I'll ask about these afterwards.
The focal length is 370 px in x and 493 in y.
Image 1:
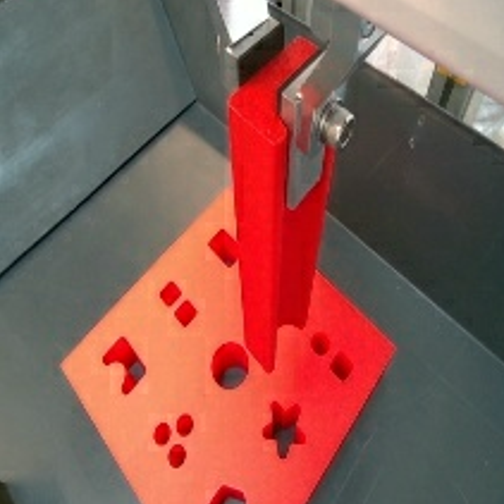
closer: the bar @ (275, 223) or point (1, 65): bar @ (275, 223)
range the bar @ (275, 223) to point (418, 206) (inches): 12.0
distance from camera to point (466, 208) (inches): 14.2
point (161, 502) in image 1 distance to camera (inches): 12.1
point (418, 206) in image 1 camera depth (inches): 15.6
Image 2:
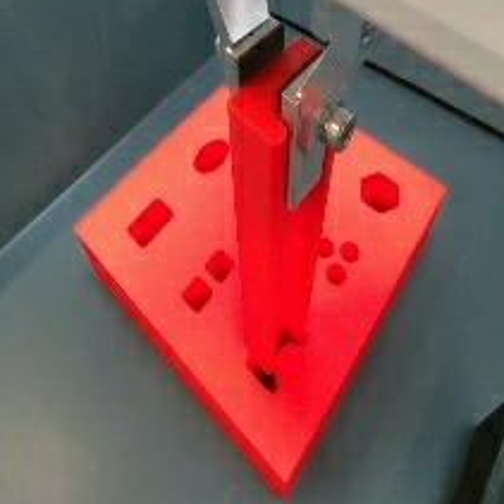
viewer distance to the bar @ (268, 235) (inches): 6.0
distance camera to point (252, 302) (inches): 7.7
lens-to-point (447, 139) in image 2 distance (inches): 16.2
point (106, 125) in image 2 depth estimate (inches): 16.3
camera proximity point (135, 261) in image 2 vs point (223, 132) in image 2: point (135, 261) in image 2
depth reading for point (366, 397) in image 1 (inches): 13.2
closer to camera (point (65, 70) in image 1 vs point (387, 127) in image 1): point (387, 127) in image 1
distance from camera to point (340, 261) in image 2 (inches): 11.3
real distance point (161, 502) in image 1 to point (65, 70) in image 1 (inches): 16.3
